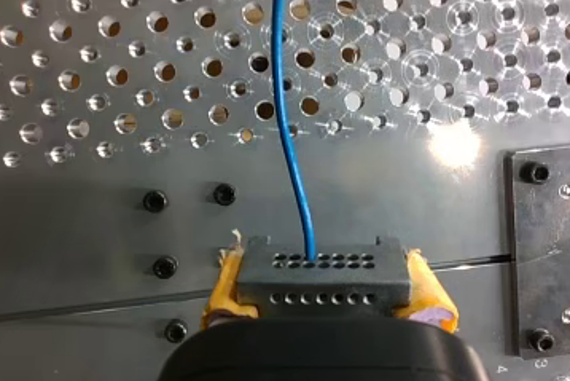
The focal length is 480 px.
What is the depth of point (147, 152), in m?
0.210
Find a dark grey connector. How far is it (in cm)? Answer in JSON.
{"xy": [327, 265], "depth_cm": 12.0}
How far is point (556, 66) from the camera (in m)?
0.216
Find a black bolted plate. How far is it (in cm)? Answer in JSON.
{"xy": [564, 244], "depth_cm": 22.4}
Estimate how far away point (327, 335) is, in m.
0.079
